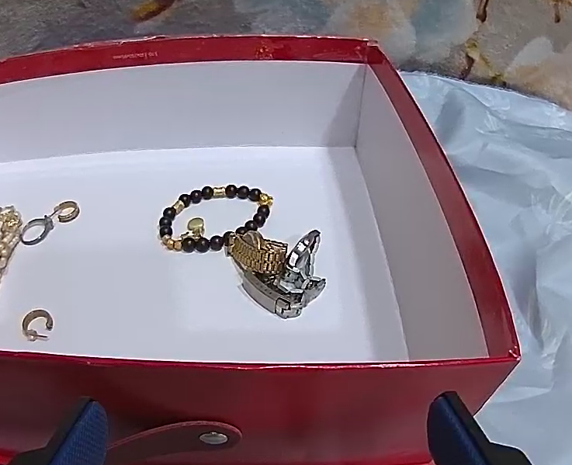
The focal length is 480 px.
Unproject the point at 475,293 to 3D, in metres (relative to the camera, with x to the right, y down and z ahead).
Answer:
(0.070, 0.022, 0.168)

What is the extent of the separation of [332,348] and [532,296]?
13.6 centimetres

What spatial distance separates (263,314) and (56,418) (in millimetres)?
128

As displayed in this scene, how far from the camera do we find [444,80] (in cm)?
40.6

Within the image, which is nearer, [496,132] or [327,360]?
[327,360]

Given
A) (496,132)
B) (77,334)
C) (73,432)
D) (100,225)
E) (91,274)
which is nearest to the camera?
(73,432)

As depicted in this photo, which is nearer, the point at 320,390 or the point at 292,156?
the point at 320,390

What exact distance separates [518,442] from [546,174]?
0.210 m

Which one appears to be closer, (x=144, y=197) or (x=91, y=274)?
(x=91, y=274)

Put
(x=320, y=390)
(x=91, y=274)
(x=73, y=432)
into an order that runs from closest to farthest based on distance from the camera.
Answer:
1. (x=73, y=432)
2. (x=320, y=390)
3. (x=91, y=274)

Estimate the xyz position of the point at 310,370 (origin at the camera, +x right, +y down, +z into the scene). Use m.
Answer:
(0.007, 0.038, 0.128)

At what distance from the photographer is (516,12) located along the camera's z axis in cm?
38.2

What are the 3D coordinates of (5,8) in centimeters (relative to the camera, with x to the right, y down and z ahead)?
(-25.5, -21.5, 35.9)

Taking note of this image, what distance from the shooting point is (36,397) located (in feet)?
0.452

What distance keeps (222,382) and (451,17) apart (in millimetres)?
397

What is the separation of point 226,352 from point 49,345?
0.313 feet

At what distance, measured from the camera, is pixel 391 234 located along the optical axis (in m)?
0.276

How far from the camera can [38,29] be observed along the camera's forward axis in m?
0.384

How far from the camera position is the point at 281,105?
13.26 inches

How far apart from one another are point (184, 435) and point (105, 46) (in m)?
0.260

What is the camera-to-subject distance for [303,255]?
10.30 inches

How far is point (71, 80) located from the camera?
12.10 inches

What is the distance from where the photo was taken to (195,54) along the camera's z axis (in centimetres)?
30.6
